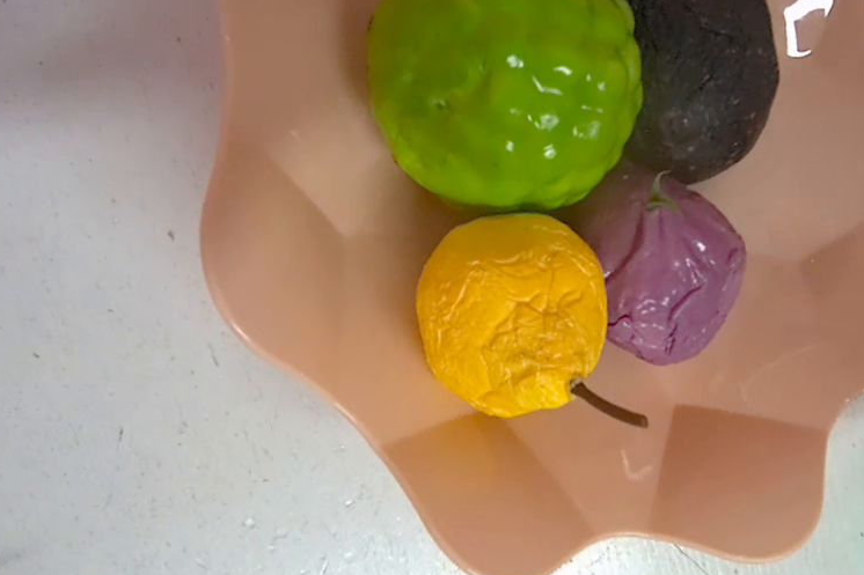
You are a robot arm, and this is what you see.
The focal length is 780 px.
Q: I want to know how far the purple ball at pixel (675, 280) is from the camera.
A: 226 mm
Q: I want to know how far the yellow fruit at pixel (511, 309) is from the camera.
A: 199 mm
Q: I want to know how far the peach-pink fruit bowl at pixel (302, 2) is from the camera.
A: 208 mm
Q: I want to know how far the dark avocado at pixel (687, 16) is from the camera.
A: 225 mm
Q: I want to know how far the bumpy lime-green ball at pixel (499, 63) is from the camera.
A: 191 mm
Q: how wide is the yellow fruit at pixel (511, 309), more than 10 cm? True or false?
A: False
